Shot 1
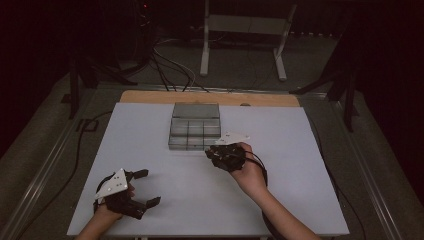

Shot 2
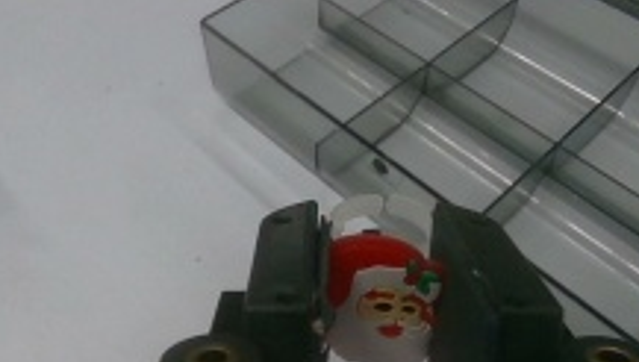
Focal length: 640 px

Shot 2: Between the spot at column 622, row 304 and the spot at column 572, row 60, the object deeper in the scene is the spot at column 572, row 60.
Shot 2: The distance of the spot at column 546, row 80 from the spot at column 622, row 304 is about 10.5 centimeters.
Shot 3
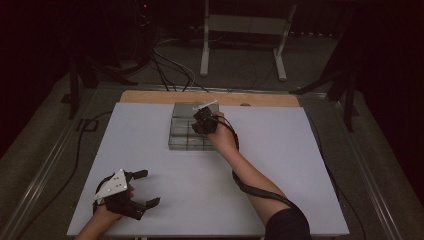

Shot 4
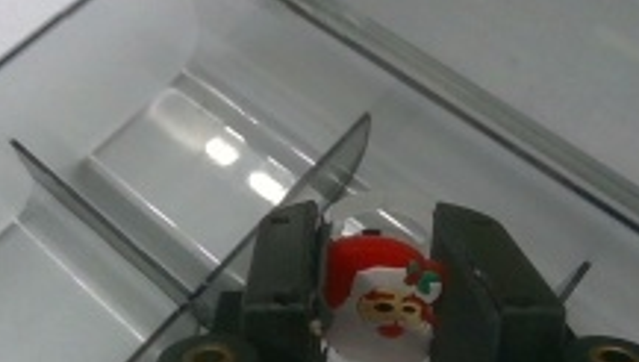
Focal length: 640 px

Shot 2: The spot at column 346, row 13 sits 27.2 centimeters from the camera.
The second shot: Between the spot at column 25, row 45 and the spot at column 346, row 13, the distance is 14.8 centimeters.
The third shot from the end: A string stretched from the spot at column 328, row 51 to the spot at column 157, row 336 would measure 14.7 centimeters.
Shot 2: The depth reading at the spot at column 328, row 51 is 28.8 centimeters.
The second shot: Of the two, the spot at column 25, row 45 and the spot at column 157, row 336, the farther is the spot at column 25, row 45.
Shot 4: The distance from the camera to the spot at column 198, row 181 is 16.9 centimeters.
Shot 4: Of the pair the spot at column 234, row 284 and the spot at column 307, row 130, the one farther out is the spot at column 307, row 130.
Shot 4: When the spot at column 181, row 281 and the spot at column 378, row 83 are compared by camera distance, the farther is the spot at column 378, row 83.
